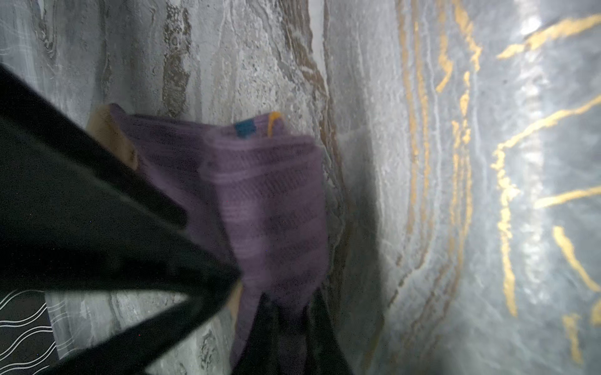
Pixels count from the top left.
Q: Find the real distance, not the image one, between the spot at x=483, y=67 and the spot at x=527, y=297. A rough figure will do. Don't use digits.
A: seven centimetres
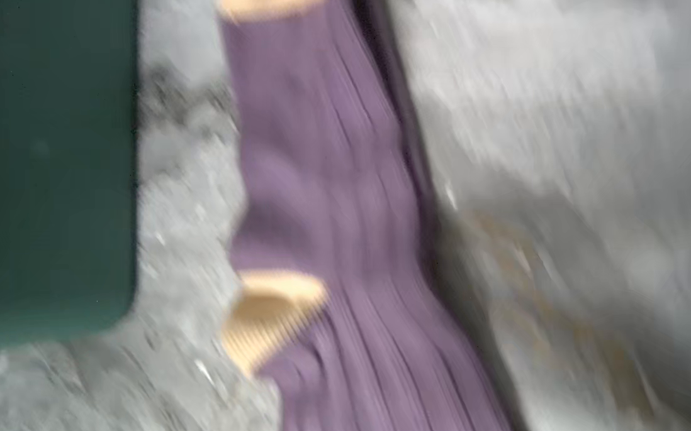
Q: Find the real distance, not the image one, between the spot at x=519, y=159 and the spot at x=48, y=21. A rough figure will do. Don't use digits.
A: twenty-six centimetres
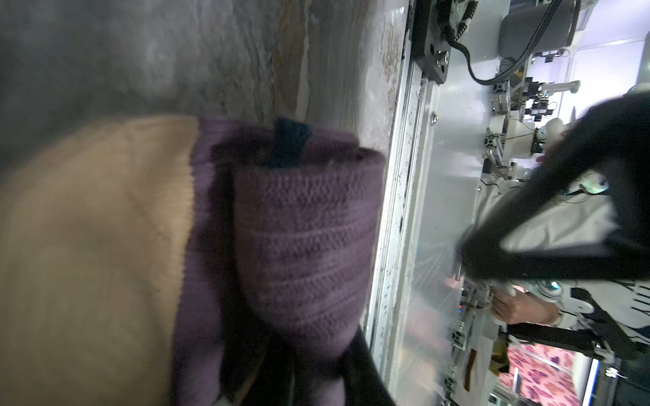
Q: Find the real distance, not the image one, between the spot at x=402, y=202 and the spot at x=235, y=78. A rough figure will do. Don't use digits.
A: seventeen centimetres
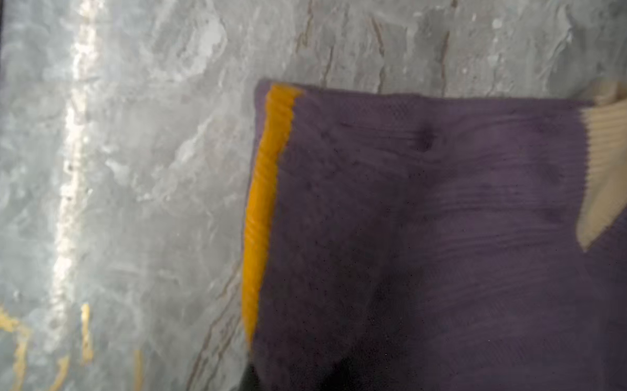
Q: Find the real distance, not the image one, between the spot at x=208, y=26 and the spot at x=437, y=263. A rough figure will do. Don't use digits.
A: nine centimetres
